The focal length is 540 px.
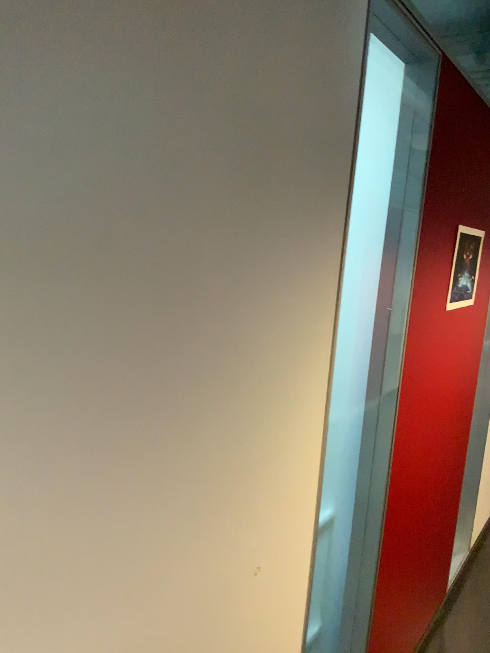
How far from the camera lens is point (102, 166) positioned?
0.58 meters

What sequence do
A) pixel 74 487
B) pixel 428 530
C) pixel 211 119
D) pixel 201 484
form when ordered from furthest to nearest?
1. pixel 428 530
2. pixel 201 484
3. pixel 211 119
4. pixel 74 487

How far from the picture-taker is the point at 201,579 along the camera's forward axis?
0.85 meters

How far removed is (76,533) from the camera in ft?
2.03

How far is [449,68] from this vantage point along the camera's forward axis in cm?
153

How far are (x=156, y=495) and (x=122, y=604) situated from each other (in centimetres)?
14

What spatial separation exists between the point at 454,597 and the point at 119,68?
285 centimetres

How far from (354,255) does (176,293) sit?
0.91 meters

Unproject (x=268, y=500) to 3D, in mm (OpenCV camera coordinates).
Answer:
(44, 329, 990)

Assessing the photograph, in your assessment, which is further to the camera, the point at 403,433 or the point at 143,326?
the point at 403,433

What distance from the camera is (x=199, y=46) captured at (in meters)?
0.67

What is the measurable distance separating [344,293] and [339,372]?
22 cm

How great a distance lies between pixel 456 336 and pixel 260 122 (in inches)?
50.7

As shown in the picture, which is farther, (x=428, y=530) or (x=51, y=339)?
(x=428, y=530)

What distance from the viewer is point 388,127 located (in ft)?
4.64

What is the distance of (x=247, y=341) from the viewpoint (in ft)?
2.82

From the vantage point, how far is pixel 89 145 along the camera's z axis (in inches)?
22.0

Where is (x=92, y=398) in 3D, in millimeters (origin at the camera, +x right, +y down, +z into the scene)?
(-171, 88, 610)

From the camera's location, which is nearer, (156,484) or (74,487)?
(74,487)

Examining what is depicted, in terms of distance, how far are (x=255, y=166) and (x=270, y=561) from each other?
725mm

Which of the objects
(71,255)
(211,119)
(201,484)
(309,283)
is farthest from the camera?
(309,283)

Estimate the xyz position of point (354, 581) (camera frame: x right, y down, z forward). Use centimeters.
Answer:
(33, 78, 161)

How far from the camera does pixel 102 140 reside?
0.57m
